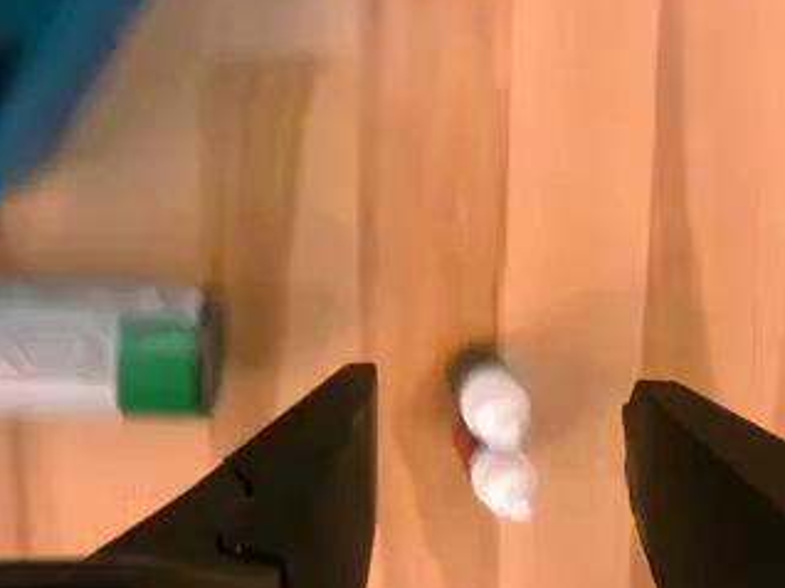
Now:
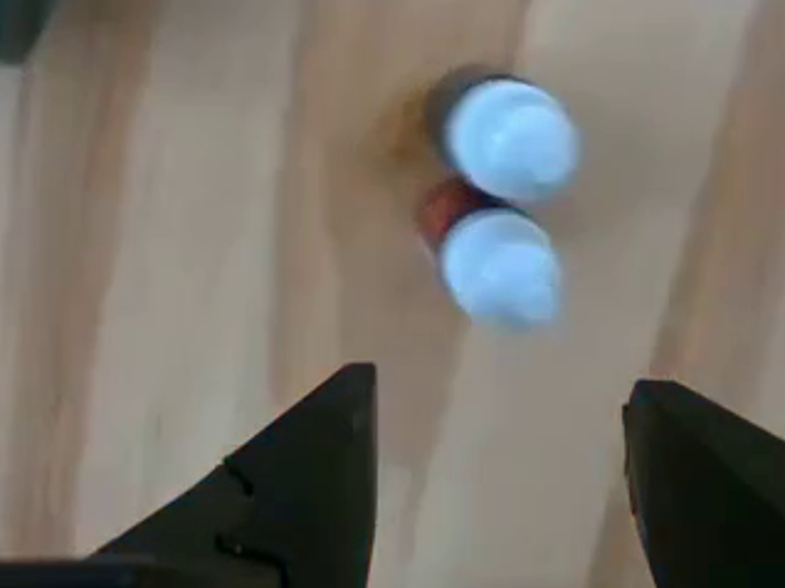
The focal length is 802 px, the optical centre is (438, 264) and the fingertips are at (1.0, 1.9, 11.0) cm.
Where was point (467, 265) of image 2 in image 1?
[481, 482]
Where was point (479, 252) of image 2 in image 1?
[486, 475]
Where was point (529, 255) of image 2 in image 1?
[514, 474]
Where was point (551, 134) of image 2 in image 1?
[512, 405]
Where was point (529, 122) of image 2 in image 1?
[499, 400]
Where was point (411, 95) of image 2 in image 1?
[437, 367]
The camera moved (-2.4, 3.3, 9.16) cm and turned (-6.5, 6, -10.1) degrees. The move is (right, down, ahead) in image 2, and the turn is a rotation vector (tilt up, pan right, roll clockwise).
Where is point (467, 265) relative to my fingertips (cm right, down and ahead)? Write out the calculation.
Same point in image 1: (481, 482)
Lens distortion: small
Without the rotation = (481, 482) rotated by (6.5, -6, 10.1) degrees = (367, 384)
Parallax in y = 384 − 265 = 119 px
Pixels from centre = 384 − 264 = 120 px
Depth = (focal length × move down − pixels from centre × move ahead) ÷ parallax = (802 × 3.3 − 120 × 9.16) ÷ 119 = (2646.6 − 1099.2) ÷ 119 = 1547.4 ÷ 119 = 13.0 cm
Right of the camera = (x − centre x) × depth ÷ focal length = (467 − 438) × 13.0 ÷ 802 = 0.5 cm
Down from the camera = (y − centre y) × depth ÷ focal length = (265 − 264) × 13.0 ÷ 802 = 0.0 cm
From the fingertips = (right, down, depth) − fingertips = (0.5, 0.0, 13.0) − (1.0, 1.9, 11.0) = (-0.5, -1.9, 2.0) cm
If I closed now, would that point be between the fingertips? no
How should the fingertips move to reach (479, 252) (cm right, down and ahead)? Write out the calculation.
Same point in image 1: (486, 475)
Lens distortion: small
Without the rotation = (486, 475) rotated by (6.5, -6, 10.1) degrees = (373, 378)
Parallax in y = 378 − 252 = 126 px
Pixels from centre = 378 − 264 = 114 px
Depth = (focal length × move down − pixels from centre × move ahead) ÷ parallax = (802 × 3.3 − 114 × 9.16) ÷ 126 = (2646.6 − 1044.24) ÷ 126 = 1602.36 ÷ 126 = 12.7 cm
Right of the camera = (x − centre x) × depth ÷ focal length = (479 − 438) × 12.7 ÷ 802 = 0.6 cm
Down from the camera = (y − centre y) × depth ÷ focal length = (252 − 264) × 12.7 ÷ 802 = -0.2 cm
From the fingertips = (right, down, depth) − fingertips = (0.6, -0.2, 12.7) − (1.0, 1.9, 11.0) = (-0.4, -2.1, 1.7) cm
If I closed now, would that point be between the fingertips? no
